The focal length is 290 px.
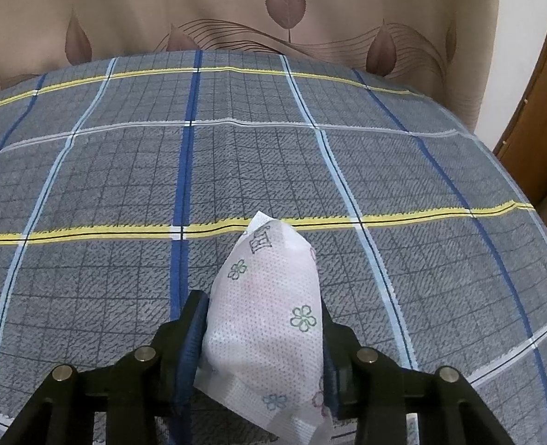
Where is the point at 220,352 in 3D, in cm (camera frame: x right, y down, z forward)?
(-1.6, 4.0, 8.0)

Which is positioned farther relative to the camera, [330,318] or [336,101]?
[336,101]

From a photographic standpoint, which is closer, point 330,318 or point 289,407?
point 289,407

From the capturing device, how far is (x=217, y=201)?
0.536 ft

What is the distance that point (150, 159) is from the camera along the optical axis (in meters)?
0.180

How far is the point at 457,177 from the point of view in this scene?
0.214 m

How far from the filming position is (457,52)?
0.283 metres

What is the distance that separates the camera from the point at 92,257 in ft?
0.417

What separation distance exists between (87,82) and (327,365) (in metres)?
0.352

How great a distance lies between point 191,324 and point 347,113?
0.809ft

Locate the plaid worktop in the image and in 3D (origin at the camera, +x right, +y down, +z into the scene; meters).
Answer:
(72, 201), at (-0.127, -0.014, 0.148)

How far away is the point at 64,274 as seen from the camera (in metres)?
0.118

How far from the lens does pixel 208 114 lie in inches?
8.86

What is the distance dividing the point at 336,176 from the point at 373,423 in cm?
16.4

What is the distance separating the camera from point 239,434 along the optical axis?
0.087 metres

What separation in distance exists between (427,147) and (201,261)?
0.231 meters

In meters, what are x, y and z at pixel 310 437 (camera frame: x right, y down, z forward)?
(0.013, 0.068, 0.071)

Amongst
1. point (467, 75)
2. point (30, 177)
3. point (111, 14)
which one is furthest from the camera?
point (467, 75)
